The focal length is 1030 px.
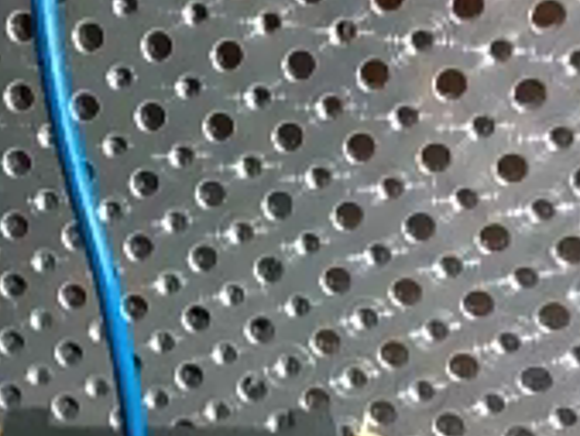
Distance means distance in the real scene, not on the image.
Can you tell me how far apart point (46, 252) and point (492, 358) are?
0.137 metres

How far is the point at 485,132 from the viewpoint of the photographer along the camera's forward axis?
292 mm

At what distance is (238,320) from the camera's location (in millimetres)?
313

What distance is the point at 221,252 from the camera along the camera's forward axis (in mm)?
307

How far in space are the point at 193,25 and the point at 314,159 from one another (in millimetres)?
50

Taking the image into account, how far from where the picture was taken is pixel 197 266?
31.1 cm

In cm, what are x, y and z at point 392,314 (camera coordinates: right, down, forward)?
(3.0, 2.8, 30.7)

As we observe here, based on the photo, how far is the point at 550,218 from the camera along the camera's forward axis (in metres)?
0.294

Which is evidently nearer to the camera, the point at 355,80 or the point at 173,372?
the point at 355,80

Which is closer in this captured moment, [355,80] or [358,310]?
[355,80]

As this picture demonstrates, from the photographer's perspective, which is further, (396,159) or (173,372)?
(173,372)

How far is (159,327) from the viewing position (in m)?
0.316

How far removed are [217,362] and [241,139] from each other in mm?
71

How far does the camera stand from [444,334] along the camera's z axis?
310 mm

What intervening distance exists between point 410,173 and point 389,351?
5.6 centimetres

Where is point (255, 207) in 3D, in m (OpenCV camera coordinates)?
(-0.010, -0.003, 0.302)

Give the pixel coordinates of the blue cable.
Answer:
(90, 224)

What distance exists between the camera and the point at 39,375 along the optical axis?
1.082ft
